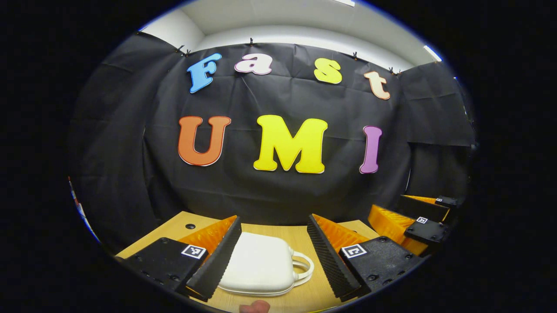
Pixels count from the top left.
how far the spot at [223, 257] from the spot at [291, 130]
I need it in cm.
Somewhere around 60.5 cm.
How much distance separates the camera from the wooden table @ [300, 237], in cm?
54.5 cm or so.
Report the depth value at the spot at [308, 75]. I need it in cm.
I'd say 62.1 cm.
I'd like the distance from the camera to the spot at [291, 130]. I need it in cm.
About 62.1 cm.
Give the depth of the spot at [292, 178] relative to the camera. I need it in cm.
About 61.8 cm.
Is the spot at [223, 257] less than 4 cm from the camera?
No
